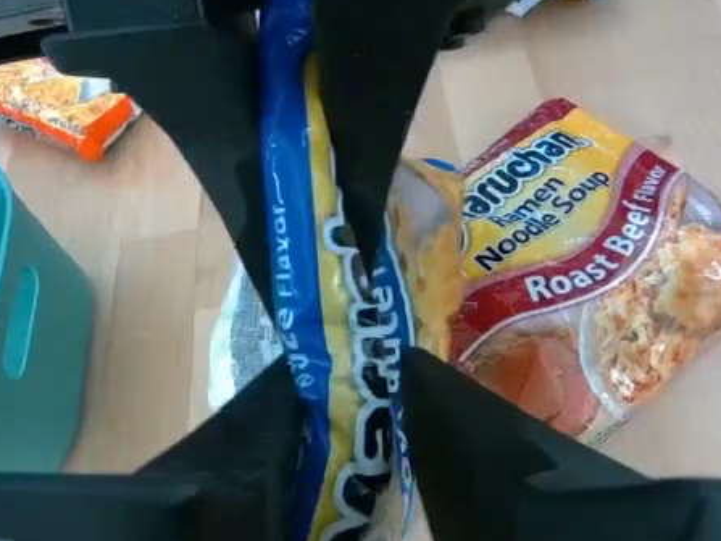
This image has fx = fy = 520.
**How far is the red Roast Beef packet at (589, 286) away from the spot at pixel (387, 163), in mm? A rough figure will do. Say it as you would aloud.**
one hundred twenty-four millimetres

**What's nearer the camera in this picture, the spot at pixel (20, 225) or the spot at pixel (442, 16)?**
the spot at pixel (442, 16)

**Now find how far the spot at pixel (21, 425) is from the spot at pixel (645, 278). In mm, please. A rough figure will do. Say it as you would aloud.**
two hundred thirty-nine millimetres

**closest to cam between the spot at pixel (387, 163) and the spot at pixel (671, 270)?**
the spot at pixel (387, 163)

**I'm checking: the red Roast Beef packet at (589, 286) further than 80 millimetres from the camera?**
yes

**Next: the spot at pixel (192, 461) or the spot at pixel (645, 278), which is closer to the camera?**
the spot at pixel (192, 461)

